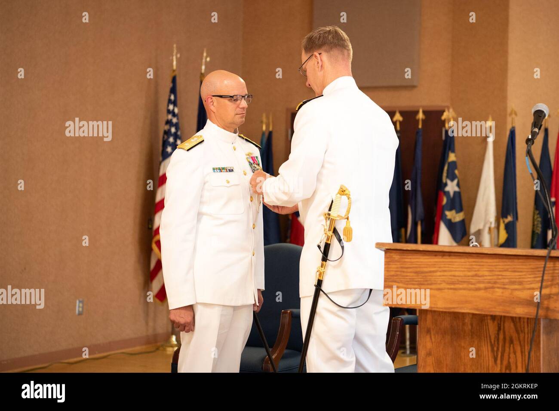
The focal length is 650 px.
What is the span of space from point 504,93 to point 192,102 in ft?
10.2

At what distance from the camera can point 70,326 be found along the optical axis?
16.9 ft

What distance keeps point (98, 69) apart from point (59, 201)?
3.87 ft

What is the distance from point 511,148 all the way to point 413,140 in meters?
1.03

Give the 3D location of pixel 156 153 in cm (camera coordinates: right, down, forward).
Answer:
(-116, -49, 618)

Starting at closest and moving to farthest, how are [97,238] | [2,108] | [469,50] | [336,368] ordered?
[336,368], [2,108], [97,238], [469,50]

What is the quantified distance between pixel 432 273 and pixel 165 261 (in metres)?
1.14

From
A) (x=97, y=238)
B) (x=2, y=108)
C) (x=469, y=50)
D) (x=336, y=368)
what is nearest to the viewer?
(x=336, y=368)

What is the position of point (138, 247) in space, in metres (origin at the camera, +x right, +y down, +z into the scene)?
(-1.28, 0.38, 5.92)

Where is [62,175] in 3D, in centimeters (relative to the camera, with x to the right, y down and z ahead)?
(-168, -23, 505)

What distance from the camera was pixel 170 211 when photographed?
2469 mm

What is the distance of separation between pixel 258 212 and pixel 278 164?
460 cm

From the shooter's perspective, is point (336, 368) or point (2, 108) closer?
point (336, 368)

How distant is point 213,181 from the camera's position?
2572 millimetres

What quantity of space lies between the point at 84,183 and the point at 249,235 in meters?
3.02

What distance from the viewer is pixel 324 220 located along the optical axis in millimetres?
2221

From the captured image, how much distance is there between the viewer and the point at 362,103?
2.30 metres

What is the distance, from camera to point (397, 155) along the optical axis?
6594mm

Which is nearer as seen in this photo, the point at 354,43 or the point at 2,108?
the point at 2,108

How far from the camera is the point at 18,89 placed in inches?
181

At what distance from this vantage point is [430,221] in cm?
660

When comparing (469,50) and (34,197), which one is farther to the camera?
(469,50)

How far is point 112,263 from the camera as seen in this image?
559cm
